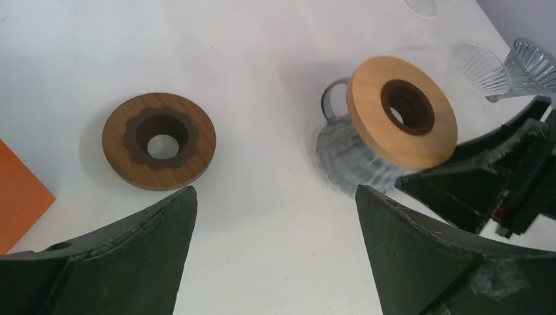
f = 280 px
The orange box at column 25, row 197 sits 18.8 cm from the gripper's fingertips.
